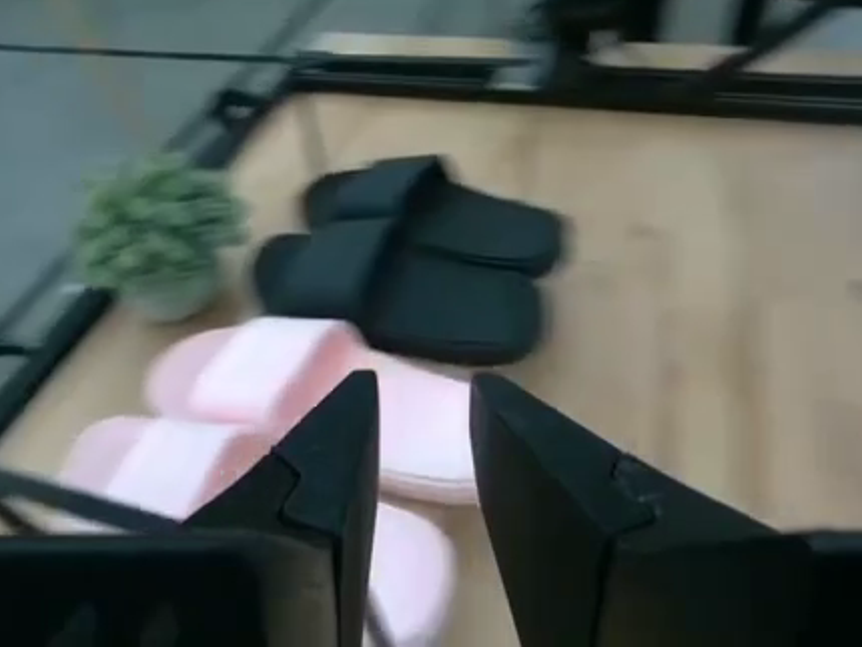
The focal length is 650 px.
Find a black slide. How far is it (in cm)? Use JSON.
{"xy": [488, 229], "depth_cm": 52.1}
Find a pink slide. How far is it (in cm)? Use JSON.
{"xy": [157, 465], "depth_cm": 36.4}
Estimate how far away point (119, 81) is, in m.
3.051
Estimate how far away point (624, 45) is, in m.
0.810
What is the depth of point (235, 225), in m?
0.537
